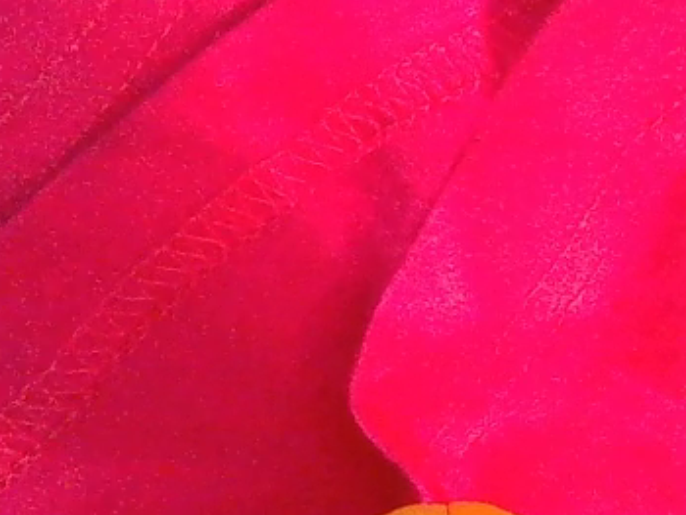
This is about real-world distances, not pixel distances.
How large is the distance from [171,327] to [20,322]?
1.6 centimetres

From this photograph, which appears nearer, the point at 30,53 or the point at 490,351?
the point at 30,53

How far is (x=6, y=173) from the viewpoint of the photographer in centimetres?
8.5

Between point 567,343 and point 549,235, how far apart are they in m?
0.017

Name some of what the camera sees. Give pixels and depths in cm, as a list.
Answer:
- t-shirt (683,179): 10.8 cm

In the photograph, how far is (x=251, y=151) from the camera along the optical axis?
9.1cm

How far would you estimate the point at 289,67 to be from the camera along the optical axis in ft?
0.295

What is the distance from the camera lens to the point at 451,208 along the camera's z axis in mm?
98

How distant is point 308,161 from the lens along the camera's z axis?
0.093 m

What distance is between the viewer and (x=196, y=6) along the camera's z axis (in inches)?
3.36

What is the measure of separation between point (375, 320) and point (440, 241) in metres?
0.013

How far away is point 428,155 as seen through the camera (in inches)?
3.85

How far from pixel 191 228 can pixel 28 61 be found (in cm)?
2.4

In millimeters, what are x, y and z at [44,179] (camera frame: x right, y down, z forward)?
(-32, -8, 87)

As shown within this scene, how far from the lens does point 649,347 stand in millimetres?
110

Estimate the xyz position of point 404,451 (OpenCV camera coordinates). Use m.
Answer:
(0.008, 0.026, 0.104)
